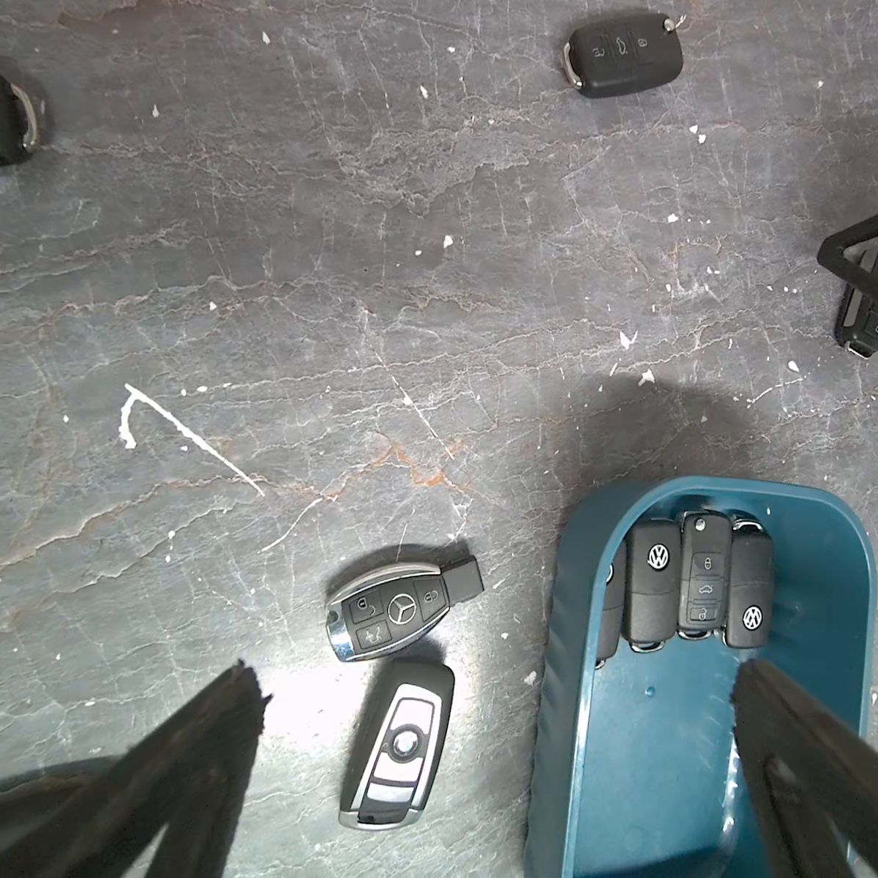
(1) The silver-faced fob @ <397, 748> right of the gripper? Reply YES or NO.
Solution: NO
